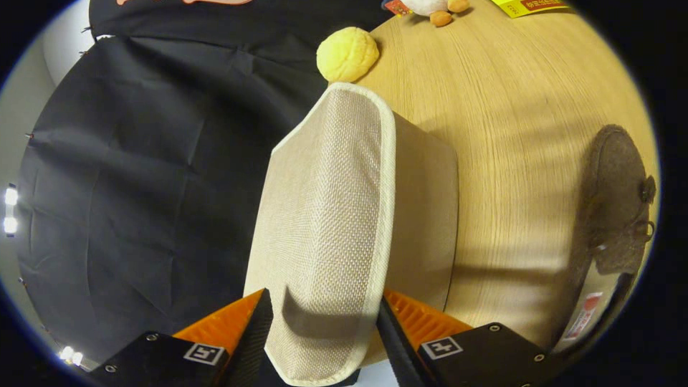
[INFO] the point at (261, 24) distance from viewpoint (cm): 64.8
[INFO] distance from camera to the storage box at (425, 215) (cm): 20.8
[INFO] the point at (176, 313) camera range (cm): 59.7
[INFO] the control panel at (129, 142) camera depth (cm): Can't see any control panel.
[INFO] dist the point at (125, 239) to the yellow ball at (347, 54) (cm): 94.1
